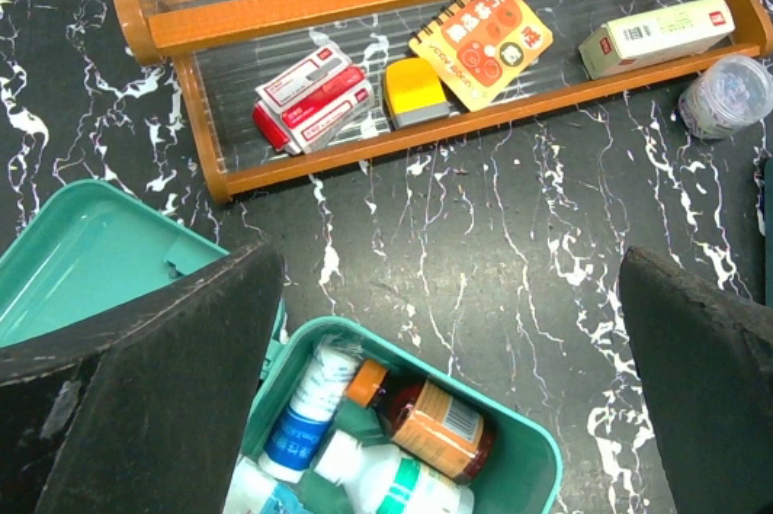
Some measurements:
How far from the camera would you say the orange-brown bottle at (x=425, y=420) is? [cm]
That's 35.6 centimeters.
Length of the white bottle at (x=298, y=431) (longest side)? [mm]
85 millimeters.
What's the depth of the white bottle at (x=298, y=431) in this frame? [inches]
Its depth is about 13.9 inches.
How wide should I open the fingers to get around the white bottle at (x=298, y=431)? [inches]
1.1 inches, roughly.
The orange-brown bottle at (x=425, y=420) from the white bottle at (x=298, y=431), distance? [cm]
About 7.9 centimeters, straight-line.
